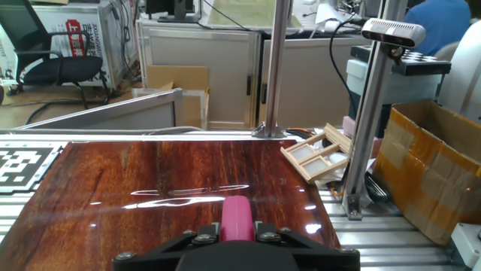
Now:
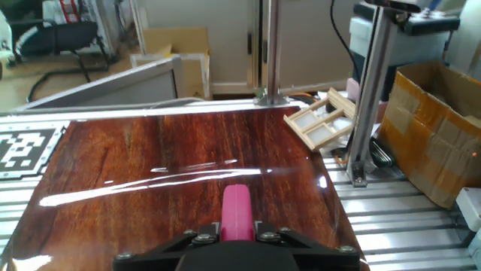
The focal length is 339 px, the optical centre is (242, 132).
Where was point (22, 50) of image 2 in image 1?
[26, 79]
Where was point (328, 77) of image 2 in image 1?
[324, 119]
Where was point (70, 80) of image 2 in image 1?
[69, 110]
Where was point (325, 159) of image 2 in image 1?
[320, 192]
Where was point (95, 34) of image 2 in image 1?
[99, 68]
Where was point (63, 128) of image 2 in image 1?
[60, 148]
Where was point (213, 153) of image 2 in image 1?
[208, 179]
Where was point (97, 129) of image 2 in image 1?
[94, 150]
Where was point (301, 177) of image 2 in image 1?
[296, 206]
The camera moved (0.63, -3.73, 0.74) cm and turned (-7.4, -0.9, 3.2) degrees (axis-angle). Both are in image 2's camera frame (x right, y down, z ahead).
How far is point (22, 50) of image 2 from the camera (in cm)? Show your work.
Match in image 1: (26, 79)
Lens distortion: small
Corrected for the turn = (26, 79) rotated by (7.4, 0.9, -3.2) degrees = (24, 46)
Parallax in y = 46 − 50 = -4 px, too small to triangulate
Depth by eye ≈ 241.5 cm
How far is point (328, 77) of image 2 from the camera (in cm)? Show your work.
Match in image 1: (324, 119)
Lens distortion: small
Corrected for the turn = (324, 119) rotated by (7.4, 0.9, -3.2) degrees = (329, 70)
Parallax in y = 70 − 77 = -7 px, too small to triangulate
Depth by eye ≈ 235.3 cm
